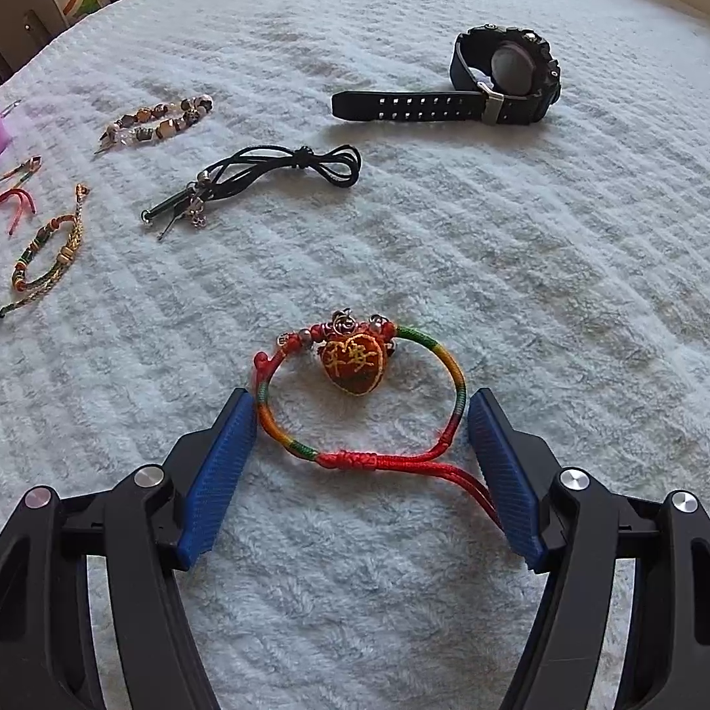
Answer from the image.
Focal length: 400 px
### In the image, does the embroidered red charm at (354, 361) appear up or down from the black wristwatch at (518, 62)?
down

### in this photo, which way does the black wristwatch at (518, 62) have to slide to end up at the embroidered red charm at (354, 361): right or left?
left

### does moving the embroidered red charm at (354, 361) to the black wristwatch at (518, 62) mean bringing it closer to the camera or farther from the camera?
farther

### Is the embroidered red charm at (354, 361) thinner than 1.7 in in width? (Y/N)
Y

